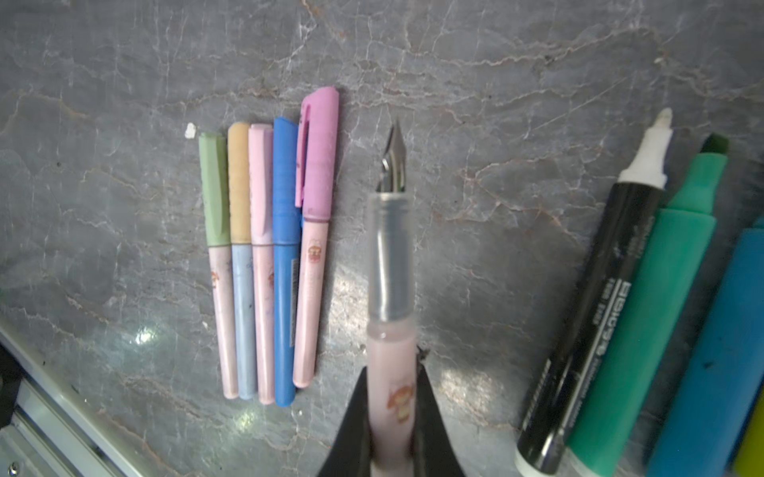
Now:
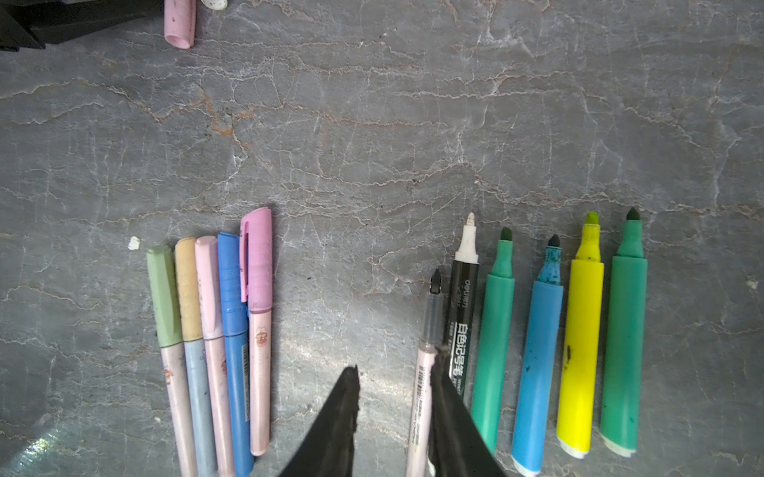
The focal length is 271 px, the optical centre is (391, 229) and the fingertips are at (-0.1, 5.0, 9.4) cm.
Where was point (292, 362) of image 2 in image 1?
[347, 291]
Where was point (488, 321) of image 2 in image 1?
[647, 282]
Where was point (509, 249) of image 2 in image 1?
[717, 169]
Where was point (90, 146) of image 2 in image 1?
[154, 17]
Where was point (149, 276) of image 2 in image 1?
[201, 164]
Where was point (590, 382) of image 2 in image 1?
out of view
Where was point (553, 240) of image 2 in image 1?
out of view
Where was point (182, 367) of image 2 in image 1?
[228, 273]
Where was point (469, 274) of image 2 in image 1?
[648, 206]
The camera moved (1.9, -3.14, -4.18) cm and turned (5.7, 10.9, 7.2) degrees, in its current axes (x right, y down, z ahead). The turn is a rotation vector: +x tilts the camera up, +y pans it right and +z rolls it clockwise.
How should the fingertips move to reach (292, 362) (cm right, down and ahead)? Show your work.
Same point in image 1: (347, 291)
Lens distortion: small, but non-square pixels can throw off triangulation
Depth ≈ 17.0 cm
Right of the camera ≈ -6.3 cm
Down from the camera ≈ 7.9 cm
From the fingertips = (right, down, depth) - fingertips = (-6.3, 7.9, 17.0) - (-0.1, 5.0, 9.4) = (-6.2, 2.9, 7.6) cm
Between the fingers? no
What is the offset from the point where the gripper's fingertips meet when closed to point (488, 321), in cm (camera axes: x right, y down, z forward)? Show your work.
Same point in image 1: (647, 282)
Lens distortion: small
Corrected for the turn = (647, 282) rotated by (-5.7, -10.9, -7.2) degrees = (572, 275)
Disparity in x = 572 - 488 = 84 px
Pixels from centre = 572 - 391 = 181 px
Depth = (focal length · move right - pixels from centre · move ahead) / disparity = (271 · 1.9 - 181 · (-4.18)) / 84 = (514.9 - (-756.58)) / 84 = 1271.48 / 84 = 15.1 cm
Right of the camera ≈ 5.4 cm
Down from the camera ≈ 4.8 cm
From the fingertips = (right, down, depth) - fingertips = (5.4, 4.8, 15.1) - (-0.1, 5.0, 9.4) = (5.5, -0.2, 5.7) cm
Between the fingers? no
